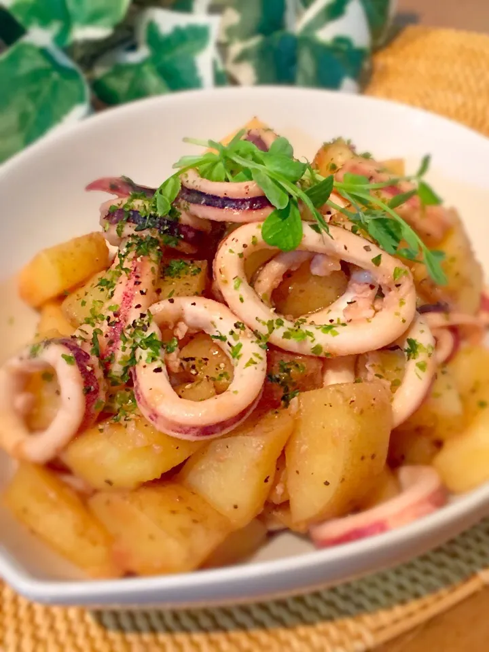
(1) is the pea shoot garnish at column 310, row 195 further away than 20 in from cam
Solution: no
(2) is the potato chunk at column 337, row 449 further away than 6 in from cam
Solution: yes
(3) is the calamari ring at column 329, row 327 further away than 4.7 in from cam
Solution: yes
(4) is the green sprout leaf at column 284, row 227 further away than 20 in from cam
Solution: no
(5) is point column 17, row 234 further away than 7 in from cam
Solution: yes
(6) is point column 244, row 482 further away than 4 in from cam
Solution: yes
